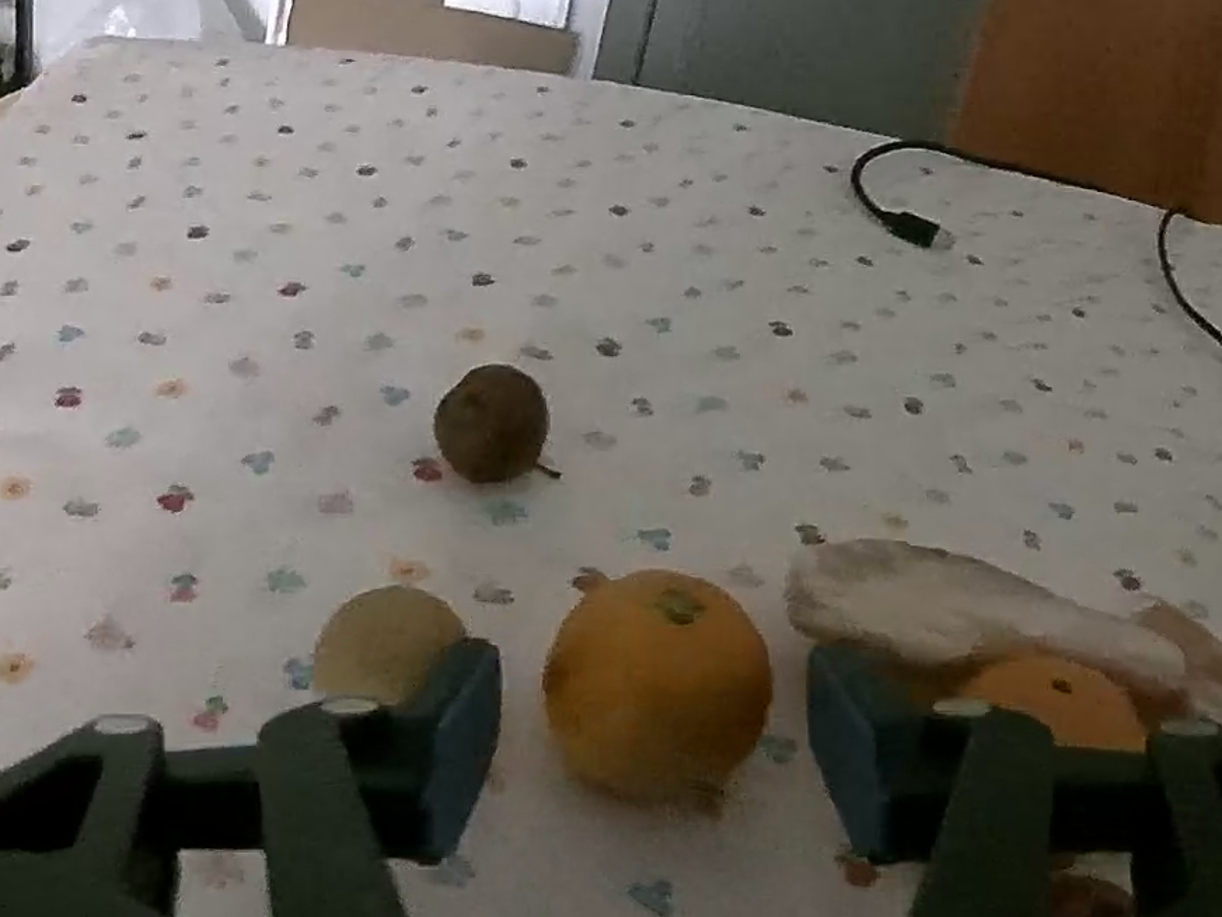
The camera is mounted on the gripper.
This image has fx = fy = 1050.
Input: If you pan a magnifier upward starting at the photo's bottom edge, which of the greenish fruit @ (388, 647) or the dark brown fruit @ (491, 422) does it pass over first?
Output: the greenish fruit
Input: Compared with the dark brown fruit @ (491, 422), does the greenish fruit @ (388, 647) have more room between it and the photo's top edge?
Output: yes
